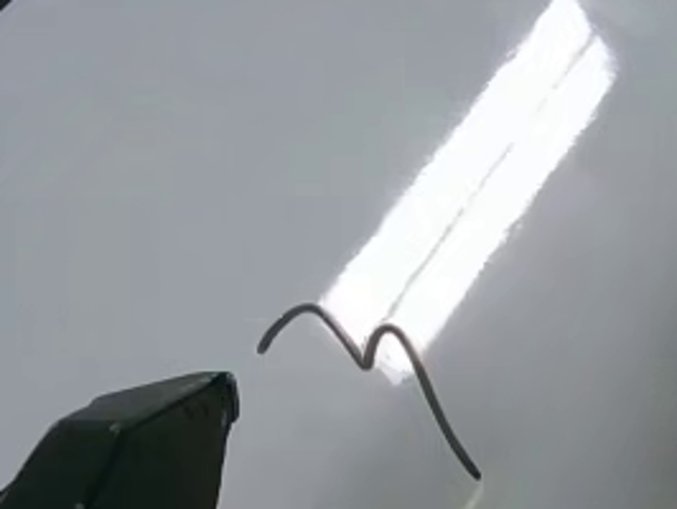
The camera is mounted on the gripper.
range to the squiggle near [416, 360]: 0.182 meters.
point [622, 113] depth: 0.203 meters.
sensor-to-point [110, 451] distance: 0.076 meters.
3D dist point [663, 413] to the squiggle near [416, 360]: 0.047 meters.
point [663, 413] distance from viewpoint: 0.180 meters.
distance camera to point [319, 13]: 0.210 meters.
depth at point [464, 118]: 0.202 meters.
